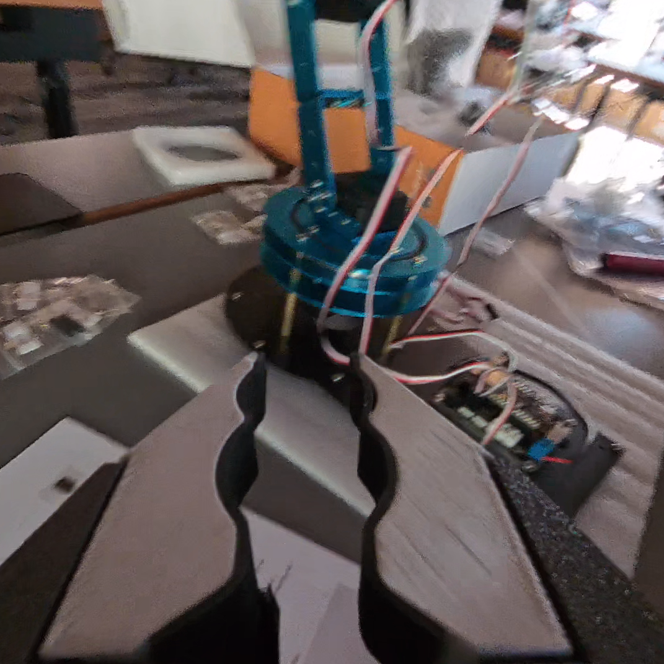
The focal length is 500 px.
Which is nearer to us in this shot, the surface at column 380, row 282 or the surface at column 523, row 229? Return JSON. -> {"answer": "surface at column 380, row 282"}
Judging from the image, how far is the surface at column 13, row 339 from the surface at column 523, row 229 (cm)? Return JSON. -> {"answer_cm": 55.6}
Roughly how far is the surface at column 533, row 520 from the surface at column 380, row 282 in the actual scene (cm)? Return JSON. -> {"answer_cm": 22.2}
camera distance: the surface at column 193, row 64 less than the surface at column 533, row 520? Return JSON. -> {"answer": false}
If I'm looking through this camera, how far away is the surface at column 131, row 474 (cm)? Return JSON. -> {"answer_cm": 8.6}
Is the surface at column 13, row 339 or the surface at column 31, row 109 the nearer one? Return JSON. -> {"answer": "surface at column 13, row 339"}
